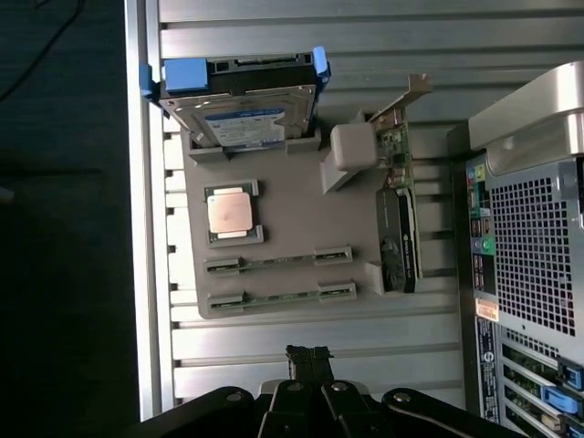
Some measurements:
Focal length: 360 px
### depth from camera for the floor at (64, 229)
Use millimetres. Tell me briefly.
Roughly 1229 mm from the viewpoint.

### Depth-wise, the spot at pixel (488, 157) or the slatted table at (365, 357): which comes first? Tell me briefly.
Closer: the spot at pixel (488, 157)

### How far off is the spot at pixel (518, 100) from whoever took this picture? Use millimetres. Tell me briefly.
I'd say 259 mm.

### Depth to the grey holder at (292, 210), please. Use millimetres. Tell me briefly.
Around 372 mm.

### Is the spot at pixel (15, 188) at a shallower depth than the spot at pixel (301, 222)?
No

